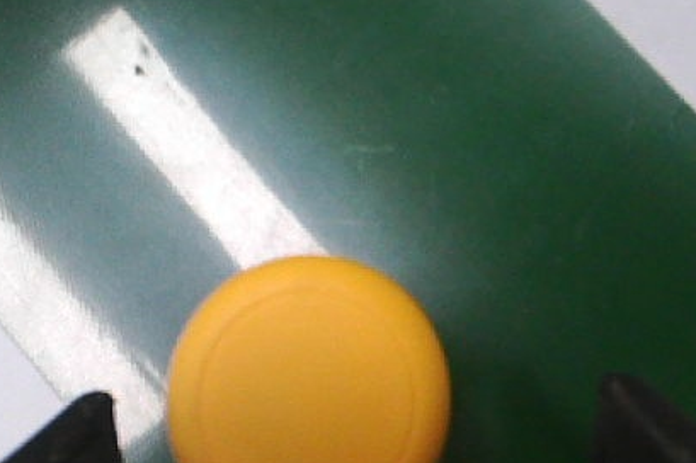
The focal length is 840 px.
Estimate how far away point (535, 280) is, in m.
0.186
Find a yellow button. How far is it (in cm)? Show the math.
Location: (310, 377)
Edges: (169, 405), (448, 405)
Apparent size = 448 - 169 = 279 px
Actual size: about 4.0 cm
Depth = focal length * actual size / apparent size = 840 * 4.0 / 279 = 12.0 cm
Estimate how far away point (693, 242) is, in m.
0.187
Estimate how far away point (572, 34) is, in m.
0.194
